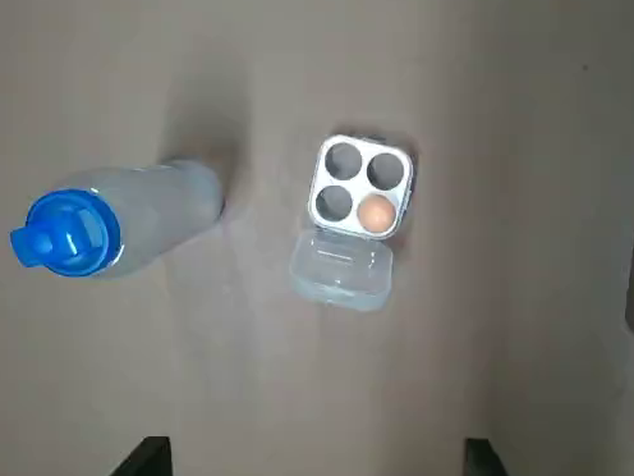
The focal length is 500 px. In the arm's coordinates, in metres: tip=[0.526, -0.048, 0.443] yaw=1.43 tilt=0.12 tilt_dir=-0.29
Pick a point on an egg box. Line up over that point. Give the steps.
Egg box: pixel (358, 169)
Going straight down, the gripper lands at: (352, 238)
Offset right in the picture ≈ 0.006 m
Offset up in the picture ≈ 0.077 m
Picture right, in the arm's axes = (cos(yaw), sin(yaw)) = (cos(1.43), sin(1.43)) = (0.140, 0.990)
Picture up, in the arm's axes = (-sin(yaw), cos(yaw)) = (-0.990, 0.140)
Move = offset right × picture right + offset up × picture up = 0.006 × (0.140, 0.990) + 0.077 × (-0.990, 0.140) = (-0.075, 0.017) m
New position = tip + move = (0.526, -0.048) + (-0.075, 0.017) = (0.451, -0.031) m
Distance to move = √((-0.075)² + 0.017²) = 0.077 m
Lined up to begin with (within 0.02 m)? 0.077 ≥ 0.02, so no
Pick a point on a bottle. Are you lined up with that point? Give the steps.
Bottle: pixel (108, 220)
Going straight down, the gripper lands at: (352, 238)
Offset right in the picture ≈ -0.172 m
Offset up in the picture ≈ 0.046 m
Picture right, in the arm's axes = (cos(yaw), sin(yaw)) = (cos(1.43), sin(1.43)) = (0.140, 0.990)
Picture up, in the arm's axes = (-sin(yaw), cos(yaw)) = (-0.990, 0.140)
Move = offset right × picture right + offset up × picture up = -0.172 × (0.140, 0.990) + 0.046 × (-0.990, 0.140) = (-0.070, -0.164) m
New position = tip + move = (0.526, -0.048) + (-0.070, -0.164) = (0.456, -0.212) m
Distance to move = √((-0.070)² + (-0.164)²) = 0.178 m
Lined up (within 0.02 m)? 0.178 ≥ 0.02, so no
